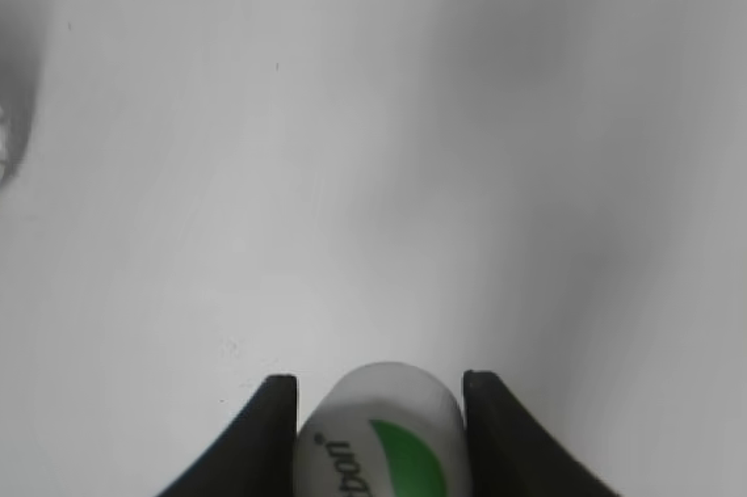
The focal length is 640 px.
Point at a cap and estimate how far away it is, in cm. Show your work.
Location: (381, 479)
Opposite edges: (294, 479), (468, 457)
Size in the image = √((468 - 294)² + (479 - 457)²) = 175 px
True size ≈ 2.9 cm
Depth = focal length × true size / size in the image = 640 × 2.9 / 175 = 10.6 cm
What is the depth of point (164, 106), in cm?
22.6
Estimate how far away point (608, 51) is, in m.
0.215
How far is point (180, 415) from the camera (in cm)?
25.4
